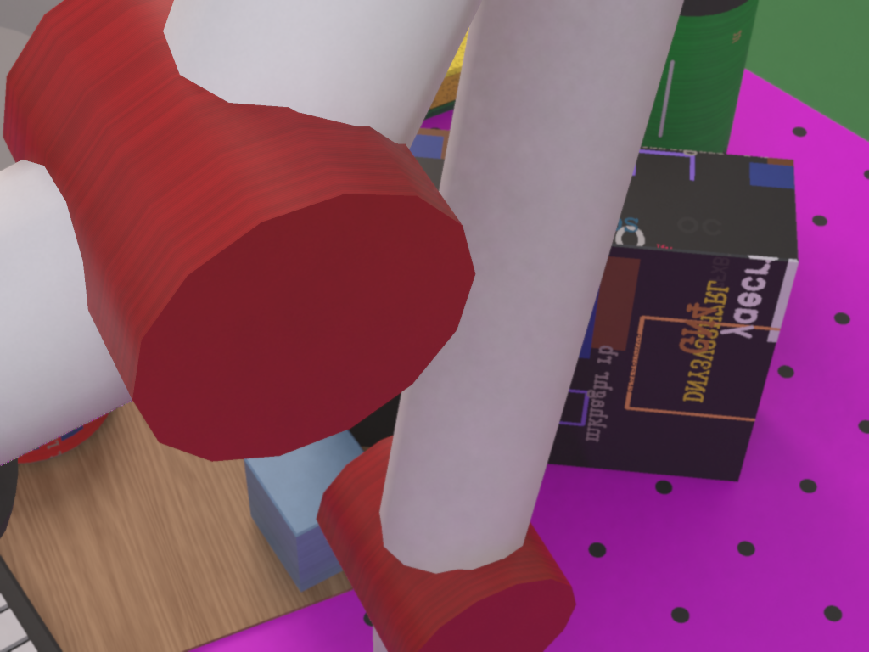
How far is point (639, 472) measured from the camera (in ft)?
2.619

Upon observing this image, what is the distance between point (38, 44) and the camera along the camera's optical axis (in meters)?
0.289

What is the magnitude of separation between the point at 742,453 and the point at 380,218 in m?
0.542

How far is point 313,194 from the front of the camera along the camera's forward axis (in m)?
0.255

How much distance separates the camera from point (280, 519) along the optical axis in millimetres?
731

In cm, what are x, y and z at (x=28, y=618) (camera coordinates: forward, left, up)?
(72.8, 17.6, -12.6)

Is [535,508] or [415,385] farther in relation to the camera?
[535,508]

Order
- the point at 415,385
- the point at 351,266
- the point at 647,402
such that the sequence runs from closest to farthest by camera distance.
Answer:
the point at 351,266, the point at 415,385, the point at 647,402

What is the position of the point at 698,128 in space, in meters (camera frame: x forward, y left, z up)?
(0.843, -0.132, 0.099)

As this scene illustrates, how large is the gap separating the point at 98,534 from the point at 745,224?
324mm

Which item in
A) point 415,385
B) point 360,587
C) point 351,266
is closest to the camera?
point 351,266

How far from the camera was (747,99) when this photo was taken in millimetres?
969

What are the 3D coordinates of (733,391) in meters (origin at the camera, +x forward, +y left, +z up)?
(0.744, -0.132, -0.029)

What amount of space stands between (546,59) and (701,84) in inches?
18.22

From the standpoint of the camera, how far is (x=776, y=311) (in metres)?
0.700

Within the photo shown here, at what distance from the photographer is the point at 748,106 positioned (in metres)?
0.965

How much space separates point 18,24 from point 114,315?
30.24 inches

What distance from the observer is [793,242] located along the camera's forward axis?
2.237 feet

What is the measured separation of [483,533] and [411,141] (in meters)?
0.230

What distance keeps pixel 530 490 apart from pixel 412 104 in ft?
0.776

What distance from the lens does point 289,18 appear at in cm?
26.3

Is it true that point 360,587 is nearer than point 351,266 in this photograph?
No

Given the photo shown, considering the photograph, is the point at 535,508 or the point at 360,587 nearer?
the point at 360,587
